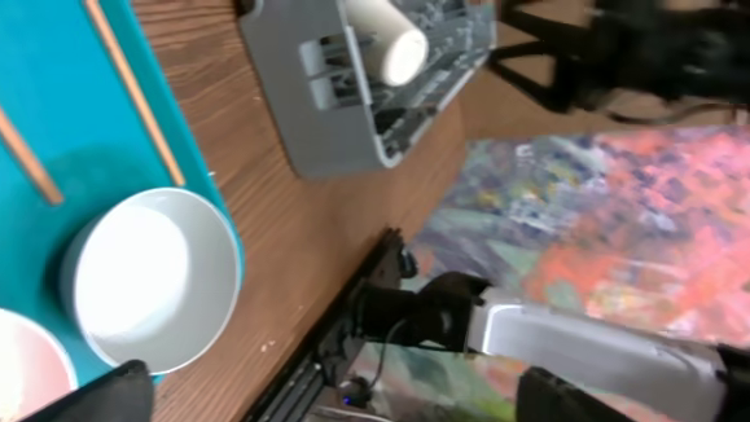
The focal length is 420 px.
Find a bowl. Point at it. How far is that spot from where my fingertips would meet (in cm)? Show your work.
Where the fingertips would meet: at (332, 383), depth ≈ 9.5 cm
Bowl: at (149, 286), depth ≈ 30.9 cm
Ahead = object depth - fingertip depth = 30.9 - 9.5 = 21.4 cm
Right of the fingertips ≈ -13.7 cm
Down from the fingertips ≈ 0.5 cm
Total distance = sqrt(ahead^2 + right^2 + down^2) = sqrt(21.4^2 + (-13.7)^2 + 0.5^2) = 25.4 cm
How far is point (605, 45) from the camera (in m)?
0.278
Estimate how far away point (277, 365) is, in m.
0.439
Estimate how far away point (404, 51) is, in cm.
40.7
